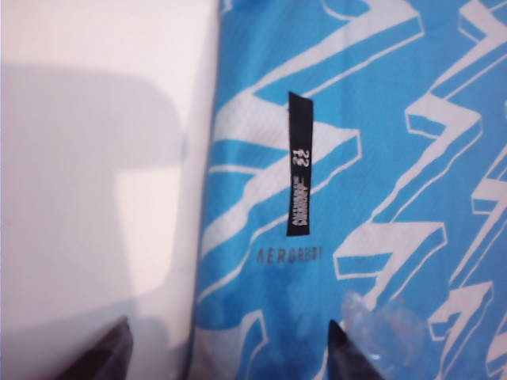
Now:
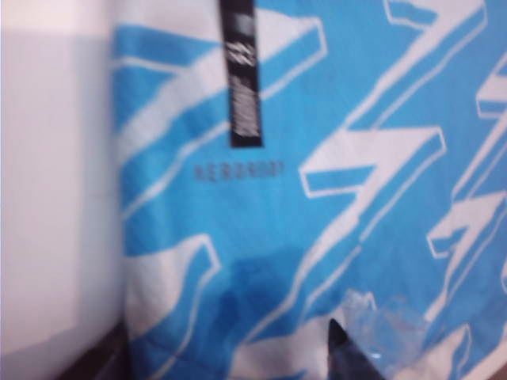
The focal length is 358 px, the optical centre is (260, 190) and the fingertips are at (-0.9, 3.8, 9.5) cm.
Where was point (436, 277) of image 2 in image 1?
[433, 359]
